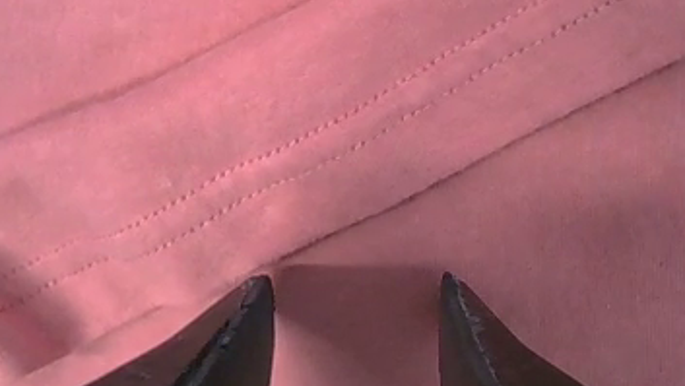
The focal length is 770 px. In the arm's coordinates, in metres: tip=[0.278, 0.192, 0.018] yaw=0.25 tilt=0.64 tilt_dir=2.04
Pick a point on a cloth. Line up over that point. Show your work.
Cloth: at (456, 82)
Spot straight below the gripper: (360, 286)
Error right in the image ≈ 0.018 m
Error up in the image ≈ 0.042 m
Image right, in the arm's axes = (cos(yaw), sin(yaw)) = (cos(0.25), sin(0.25)) = (0.969, 0.247)
Image up, in the arm's axes = (-sin(yaw), cos(yaw)) = (-0.247, 0.969)
Move = error right × image right + error up × image up = 0.018 × (0.969, 0.247) + 0.042 × (-0.247, 0.969) = (0.007, 0.045) m
Target = tip + move = (0.278, 0.192) + (0.007, 0.045) = (0.285, 0.237) m
Length of the move = √(0.007² + 0.045²) = 0.046 m
Lined up before moving (within 0.02 m)? 0.046 ≥ 0.02, so no
